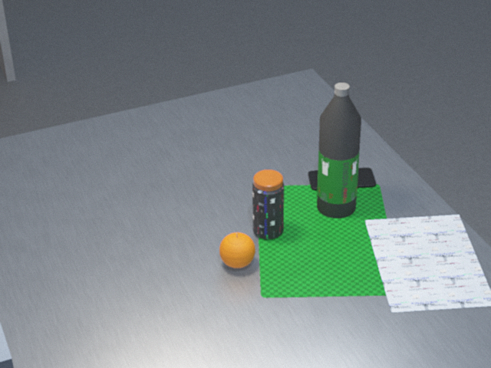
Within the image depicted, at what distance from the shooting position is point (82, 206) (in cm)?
225.8

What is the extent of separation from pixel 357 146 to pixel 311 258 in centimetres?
25.7

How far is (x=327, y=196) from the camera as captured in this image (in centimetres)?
218.0

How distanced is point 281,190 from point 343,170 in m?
0.147

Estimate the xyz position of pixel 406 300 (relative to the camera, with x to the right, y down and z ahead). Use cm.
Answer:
(32.1, 23.3, 198.4)

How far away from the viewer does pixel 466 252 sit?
6.903 feet

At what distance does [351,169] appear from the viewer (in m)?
2.140

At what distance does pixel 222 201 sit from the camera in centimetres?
226.6

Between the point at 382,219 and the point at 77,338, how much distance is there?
722 mm

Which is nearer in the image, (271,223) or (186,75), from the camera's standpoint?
(271,223)

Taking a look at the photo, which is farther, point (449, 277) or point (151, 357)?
point (449, 277)

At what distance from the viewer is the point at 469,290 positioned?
6.580 feet

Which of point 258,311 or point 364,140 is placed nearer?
point 258,311

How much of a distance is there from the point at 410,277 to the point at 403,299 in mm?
69

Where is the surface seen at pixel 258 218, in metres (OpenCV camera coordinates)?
(0.027, 0.074, 2.120)

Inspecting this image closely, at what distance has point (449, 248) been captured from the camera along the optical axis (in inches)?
83.27

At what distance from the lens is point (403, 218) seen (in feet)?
7.232

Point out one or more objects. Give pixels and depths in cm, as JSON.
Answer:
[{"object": "bottle", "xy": [338, 156], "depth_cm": 211.0}]
